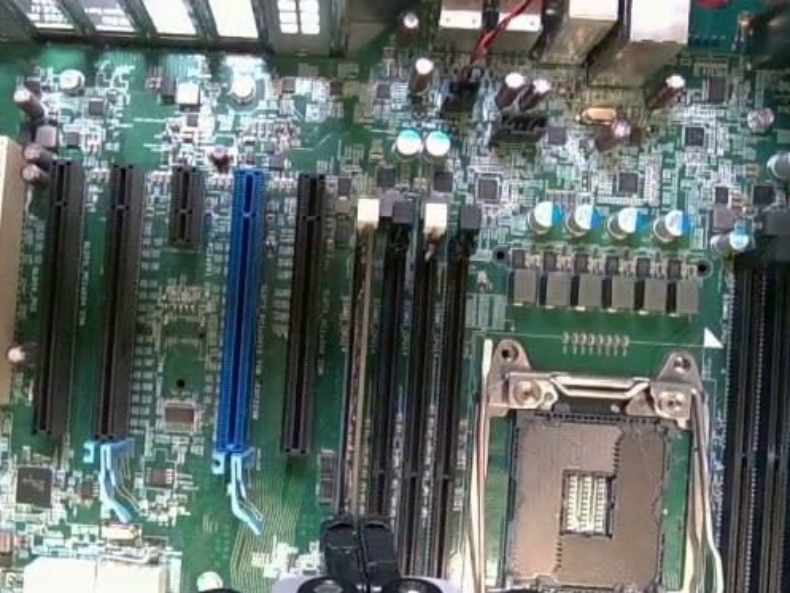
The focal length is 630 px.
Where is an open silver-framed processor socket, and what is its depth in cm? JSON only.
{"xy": [588, 485], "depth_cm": 20.1}
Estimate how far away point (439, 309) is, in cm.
20.4
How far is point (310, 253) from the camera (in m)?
0.20
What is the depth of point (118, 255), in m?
0.20
